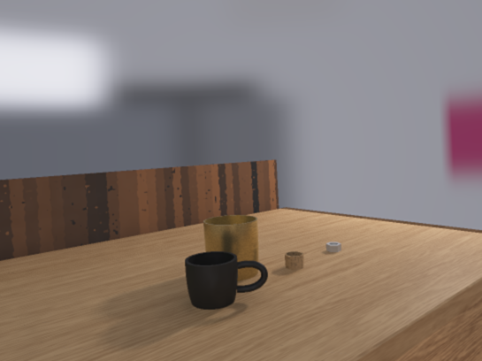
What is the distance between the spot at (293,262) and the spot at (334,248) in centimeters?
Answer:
13.5
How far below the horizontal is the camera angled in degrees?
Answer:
4
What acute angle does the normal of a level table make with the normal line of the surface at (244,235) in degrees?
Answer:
89
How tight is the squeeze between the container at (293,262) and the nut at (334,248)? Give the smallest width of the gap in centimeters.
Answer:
9.9
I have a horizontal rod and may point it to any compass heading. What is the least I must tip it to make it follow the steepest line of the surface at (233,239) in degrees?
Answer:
89
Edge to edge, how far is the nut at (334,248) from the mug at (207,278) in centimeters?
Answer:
25.4
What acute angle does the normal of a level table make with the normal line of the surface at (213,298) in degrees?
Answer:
80
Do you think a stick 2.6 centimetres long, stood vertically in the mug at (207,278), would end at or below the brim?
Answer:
yes
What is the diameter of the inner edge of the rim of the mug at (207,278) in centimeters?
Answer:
6.5
